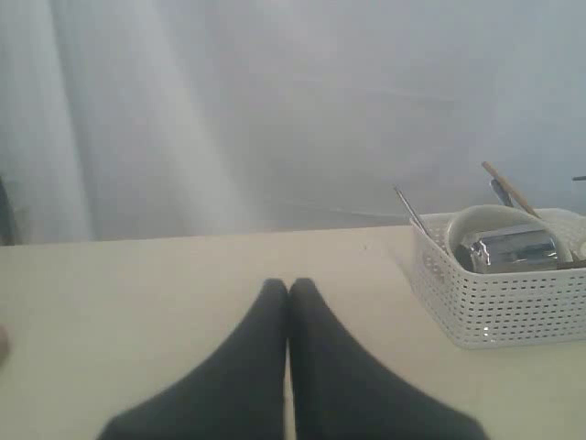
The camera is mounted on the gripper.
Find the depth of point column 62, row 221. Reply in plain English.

The distance from the camera to point column 62, row 221 is 77.8 centimeters.

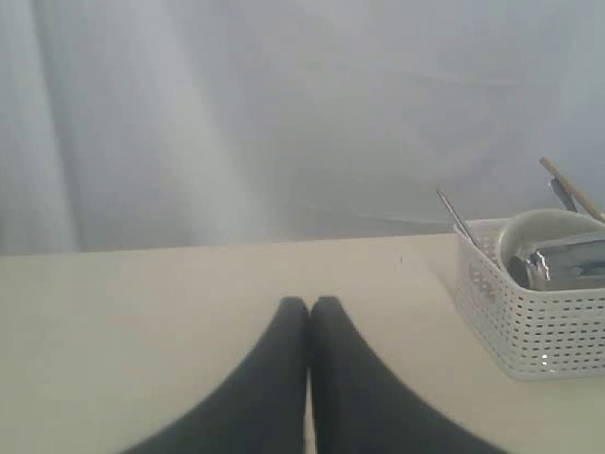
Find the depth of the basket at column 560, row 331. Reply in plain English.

The distance from the camera to the basket at column 560, row 331 is 43.4 centimeters.

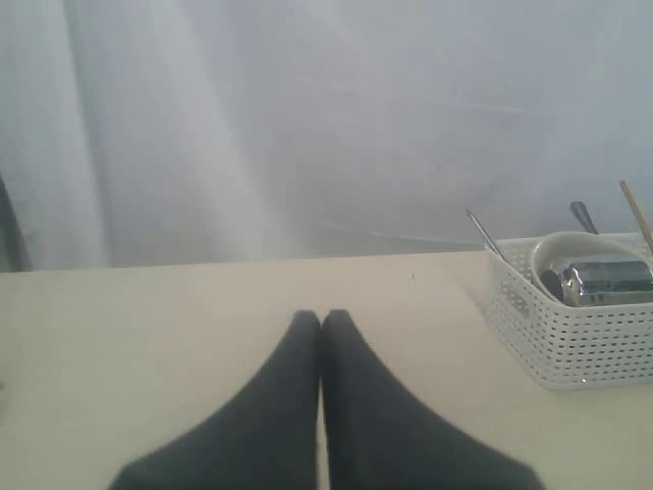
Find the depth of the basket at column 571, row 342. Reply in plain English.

The distance from the camera to the basket at column 571, row 342 is 43.0 centimeters.

